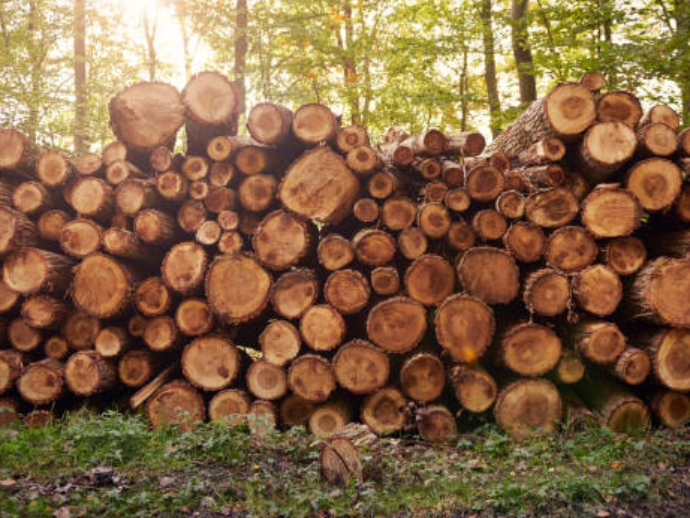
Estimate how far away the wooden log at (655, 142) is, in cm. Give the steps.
Edges: (639, 139), (678, 139)
Actual size ~ 30.9 cm
Size in the image = 678 - 639 = 39 px
Focal length ~ 480 px
Depth = focal length * actual size / size in the image = 480 * 30.9 / 39 = 380.3 cm
